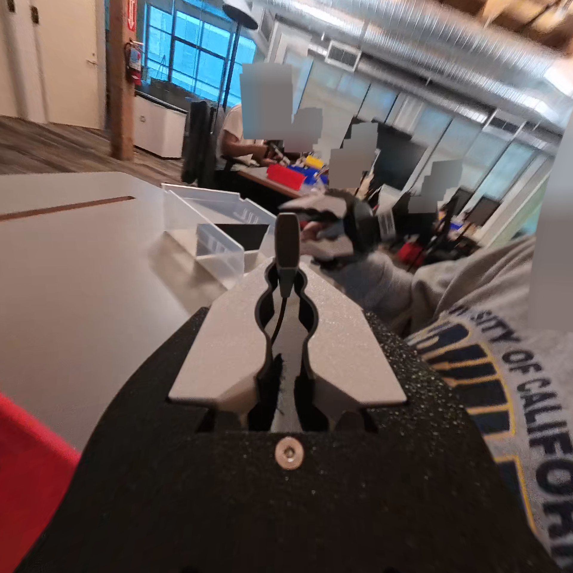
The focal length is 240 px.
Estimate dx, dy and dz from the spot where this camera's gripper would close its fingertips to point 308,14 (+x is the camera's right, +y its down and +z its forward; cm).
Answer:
(36.6, -446.5, 380.7)

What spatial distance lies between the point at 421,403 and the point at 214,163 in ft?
7.658

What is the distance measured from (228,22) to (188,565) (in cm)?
668.9

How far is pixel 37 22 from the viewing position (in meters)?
2.843

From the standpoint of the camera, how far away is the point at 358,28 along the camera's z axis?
12.680ft

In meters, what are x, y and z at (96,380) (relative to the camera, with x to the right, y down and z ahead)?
(-0.194, 0.096, 0.246)

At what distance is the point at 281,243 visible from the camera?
97 mm

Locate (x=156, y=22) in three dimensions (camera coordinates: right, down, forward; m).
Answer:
(-2.311, -4.704, 4.284)

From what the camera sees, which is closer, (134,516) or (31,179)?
(134,516)

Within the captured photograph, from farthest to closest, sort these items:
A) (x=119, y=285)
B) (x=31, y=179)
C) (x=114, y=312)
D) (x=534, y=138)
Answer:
(x=534, y=138)
(x=31, y=179)
(x=119, y=285)
(x=114, y=312)

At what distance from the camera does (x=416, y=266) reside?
334.3 centimetres

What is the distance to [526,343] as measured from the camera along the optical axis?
22.7 centimetres

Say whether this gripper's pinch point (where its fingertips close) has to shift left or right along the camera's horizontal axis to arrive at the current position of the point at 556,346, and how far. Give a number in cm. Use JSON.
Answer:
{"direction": "right", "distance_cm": 23.5}

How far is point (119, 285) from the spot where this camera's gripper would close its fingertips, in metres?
0.333

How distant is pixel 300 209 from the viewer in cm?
27.4

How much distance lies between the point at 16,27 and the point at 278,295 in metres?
4.728

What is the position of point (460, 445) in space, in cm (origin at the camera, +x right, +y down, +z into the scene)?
(4.0, 3.6, 5.5)

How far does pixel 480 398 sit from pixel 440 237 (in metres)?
2.742

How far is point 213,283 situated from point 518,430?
43.3 cm

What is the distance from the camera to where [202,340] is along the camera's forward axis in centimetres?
8.0

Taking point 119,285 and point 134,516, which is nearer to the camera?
point 134,516

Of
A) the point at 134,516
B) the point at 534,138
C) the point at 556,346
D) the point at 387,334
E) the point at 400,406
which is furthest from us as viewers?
the point at 534,138

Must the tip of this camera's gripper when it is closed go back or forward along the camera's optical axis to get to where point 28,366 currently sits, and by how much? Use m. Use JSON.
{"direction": "forward", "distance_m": 0.083}

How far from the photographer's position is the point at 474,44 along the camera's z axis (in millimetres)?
3263

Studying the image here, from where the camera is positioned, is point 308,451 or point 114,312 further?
point 114,312

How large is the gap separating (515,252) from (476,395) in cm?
20.8

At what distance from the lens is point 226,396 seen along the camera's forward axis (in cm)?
6.4
